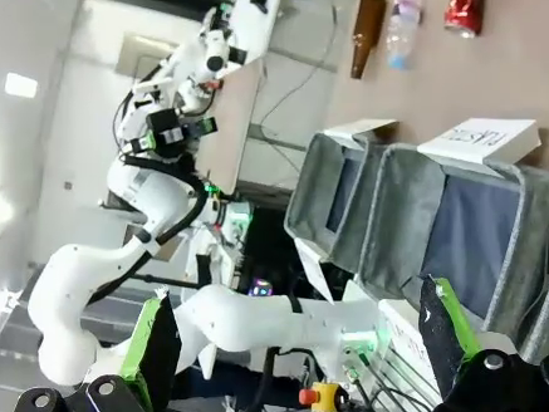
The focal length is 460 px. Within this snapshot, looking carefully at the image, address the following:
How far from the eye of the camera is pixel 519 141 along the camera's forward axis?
0.459 metres

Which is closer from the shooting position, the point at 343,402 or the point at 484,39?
the point at 484,39

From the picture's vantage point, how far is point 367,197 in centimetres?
70.8

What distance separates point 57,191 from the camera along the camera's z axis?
5164 millimetres

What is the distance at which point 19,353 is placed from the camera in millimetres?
3537

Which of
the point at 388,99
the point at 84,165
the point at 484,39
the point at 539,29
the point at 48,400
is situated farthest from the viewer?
the point at 84,165

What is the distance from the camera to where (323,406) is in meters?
1.028

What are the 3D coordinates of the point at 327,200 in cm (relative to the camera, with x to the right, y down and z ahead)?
(11.4, -1.2, 98.5)

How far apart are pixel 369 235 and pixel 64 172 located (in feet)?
17.314

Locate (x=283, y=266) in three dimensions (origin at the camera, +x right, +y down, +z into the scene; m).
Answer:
(0.041, 0.288, 2.147)

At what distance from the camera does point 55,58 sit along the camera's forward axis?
4.833m

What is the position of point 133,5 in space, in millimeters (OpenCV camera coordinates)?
(-1847, -2602, 5382)

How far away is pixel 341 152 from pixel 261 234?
1.113 m

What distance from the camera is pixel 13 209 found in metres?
4.127

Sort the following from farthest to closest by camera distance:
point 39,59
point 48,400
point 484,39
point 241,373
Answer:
point 39,59, point 241,373, point 484,39, point 48,400

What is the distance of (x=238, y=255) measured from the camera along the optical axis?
198.0cm

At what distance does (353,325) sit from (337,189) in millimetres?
300

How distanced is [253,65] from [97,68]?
4089 mm

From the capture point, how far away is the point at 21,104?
3915mm

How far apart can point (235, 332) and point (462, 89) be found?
600 millimetres

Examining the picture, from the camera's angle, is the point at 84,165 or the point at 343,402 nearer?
the point at 343,402

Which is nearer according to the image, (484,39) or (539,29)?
(539,29)

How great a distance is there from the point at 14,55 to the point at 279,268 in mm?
3056
